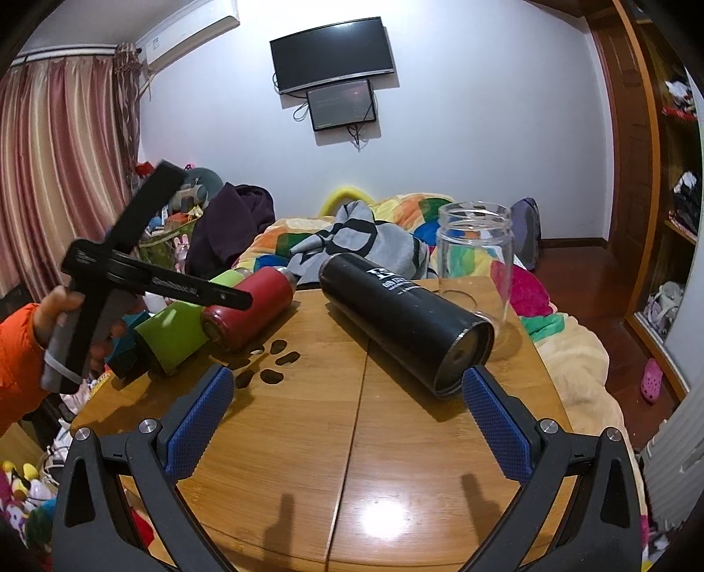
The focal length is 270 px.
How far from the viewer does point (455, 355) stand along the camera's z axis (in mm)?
162

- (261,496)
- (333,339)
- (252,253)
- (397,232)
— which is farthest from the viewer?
(252,253)

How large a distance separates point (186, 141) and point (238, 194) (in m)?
1.303

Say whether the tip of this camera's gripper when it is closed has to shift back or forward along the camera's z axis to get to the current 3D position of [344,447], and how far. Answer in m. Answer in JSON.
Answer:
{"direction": "forward", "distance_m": 0.035}

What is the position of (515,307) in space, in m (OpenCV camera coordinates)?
(0.326, 0.028, 0.447)

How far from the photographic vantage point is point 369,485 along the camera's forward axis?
13.7 cm

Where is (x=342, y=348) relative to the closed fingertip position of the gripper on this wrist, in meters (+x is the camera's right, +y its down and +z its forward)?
(-0.005, 0.018, 0.135)

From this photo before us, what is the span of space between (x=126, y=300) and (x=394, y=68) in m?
1.809

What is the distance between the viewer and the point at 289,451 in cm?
16.7

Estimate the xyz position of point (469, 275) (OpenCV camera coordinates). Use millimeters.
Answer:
(97, -13, 198)

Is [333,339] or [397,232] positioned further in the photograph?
[397,232]

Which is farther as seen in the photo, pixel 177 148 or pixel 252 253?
pixel 177 148

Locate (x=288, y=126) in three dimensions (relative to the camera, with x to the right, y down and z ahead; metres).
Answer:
(-0.385, -1.120, 1.557)

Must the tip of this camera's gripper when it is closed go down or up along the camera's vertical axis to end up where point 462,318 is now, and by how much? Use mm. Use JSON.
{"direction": "up", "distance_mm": 19}

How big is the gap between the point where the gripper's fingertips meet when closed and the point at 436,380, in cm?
7.1

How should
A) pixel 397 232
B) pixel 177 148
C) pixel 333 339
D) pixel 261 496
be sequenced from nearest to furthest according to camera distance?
pixel 261 496 → pixel 333 339 → pixel 397 232 → pixel 177 148

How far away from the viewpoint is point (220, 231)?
974 millimetres

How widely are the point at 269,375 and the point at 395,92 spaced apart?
179.1 centimetres

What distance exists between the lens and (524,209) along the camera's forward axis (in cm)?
138.7

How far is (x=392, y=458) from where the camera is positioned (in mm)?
152

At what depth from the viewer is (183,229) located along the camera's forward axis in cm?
152.0

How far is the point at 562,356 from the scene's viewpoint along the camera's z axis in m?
0.298

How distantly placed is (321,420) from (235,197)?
102.9 cm

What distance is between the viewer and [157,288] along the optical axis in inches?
6.15

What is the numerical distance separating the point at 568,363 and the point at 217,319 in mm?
454

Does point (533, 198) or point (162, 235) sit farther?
point (162, 235)

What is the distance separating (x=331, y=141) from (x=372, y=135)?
277 mm
